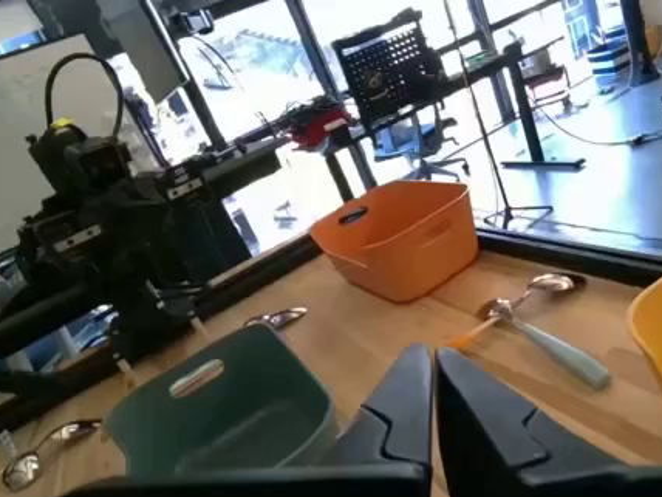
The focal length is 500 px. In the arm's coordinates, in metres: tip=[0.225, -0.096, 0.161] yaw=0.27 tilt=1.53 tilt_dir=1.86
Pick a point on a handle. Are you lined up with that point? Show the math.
Handle: pixel (576, 361)
Spot straight below the gripper: below the picture
Gap right in the picture ≈ 0.060 m
Gap up in the picture ≈ 0.205 m
Picture right, in the arm's axes = (cos(yaw), sin(yaw)) = (cos(0.27), sin(0.27)) = (0.964, 0.267)
Picture up, in the arm's axes = (-sin(yaw), cos(yaw)) = (-0.267, 0.964)
Move = gap right × picture right + gap up × picture up = 0.060 × (0.964, 0.267) + 0.205 × (-0.267, 0.964) = (0.003, 0.214) m
New position = tip + move = (0.225, -0.096) + (0.003, 0.214) = (0.228, 0.118) m
Distance to move = √(0.003² + 0.214²) = 0.214 m
Lined up (within 0.02 m)? 0.214 ≥ 0.02, so no
